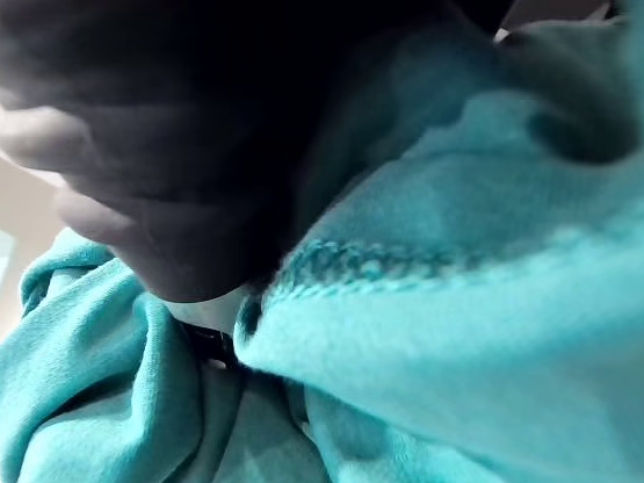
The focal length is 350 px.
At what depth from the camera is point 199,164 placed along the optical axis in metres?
0.056

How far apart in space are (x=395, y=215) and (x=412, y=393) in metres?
0.025

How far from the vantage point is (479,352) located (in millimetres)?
43

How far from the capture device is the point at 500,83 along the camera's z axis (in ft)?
0.183

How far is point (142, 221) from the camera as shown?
0.198ft

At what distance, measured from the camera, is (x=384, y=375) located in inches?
1.89

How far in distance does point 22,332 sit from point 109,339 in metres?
0.021

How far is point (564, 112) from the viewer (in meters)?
0.052

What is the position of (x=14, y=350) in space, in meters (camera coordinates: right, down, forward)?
(-0.071, 0.025, 0.076)

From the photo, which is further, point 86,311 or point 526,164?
point 86,311

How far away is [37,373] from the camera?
7.4 centimetres

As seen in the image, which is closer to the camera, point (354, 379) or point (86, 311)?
point (354, 379)

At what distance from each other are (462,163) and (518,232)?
0.041 ft

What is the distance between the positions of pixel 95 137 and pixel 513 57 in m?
0.064

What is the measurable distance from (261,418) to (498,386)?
5.7 centimetres

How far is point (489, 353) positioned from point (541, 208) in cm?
2.0

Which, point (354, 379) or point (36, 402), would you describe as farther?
point (36, 402)

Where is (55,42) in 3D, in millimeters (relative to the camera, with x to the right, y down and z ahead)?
(-32, -24, 40)

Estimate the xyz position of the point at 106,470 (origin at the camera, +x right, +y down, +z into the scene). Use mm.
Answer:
(-40, 43, 63)

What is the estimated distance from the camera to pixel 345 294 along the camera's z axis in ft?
0.172

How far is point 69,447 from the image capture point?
0.215 feet
